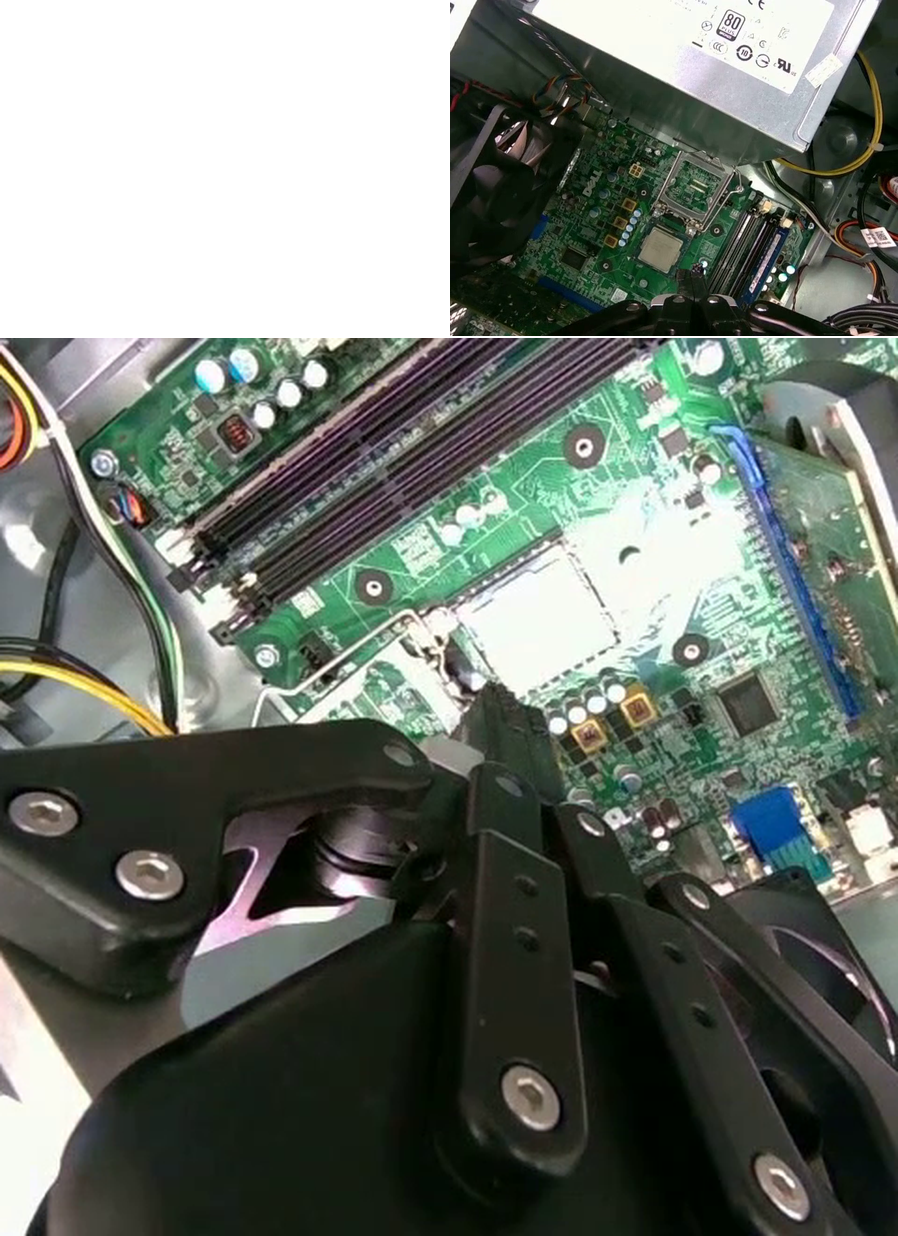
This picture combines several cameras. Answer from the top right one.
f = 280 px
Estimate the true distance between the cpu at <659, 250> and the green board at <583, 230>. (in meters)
about 0.073 meters
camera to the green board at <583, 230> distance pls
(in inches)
about 10.0 inches
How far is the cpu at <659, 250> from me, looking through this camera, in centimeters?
about 24.8 centimeters
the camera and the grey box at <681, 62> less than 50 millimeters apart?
no
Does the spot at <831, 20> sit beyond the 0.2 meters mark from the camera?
no
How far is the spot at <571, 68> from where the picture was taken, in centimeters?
about 17.9 centimeters
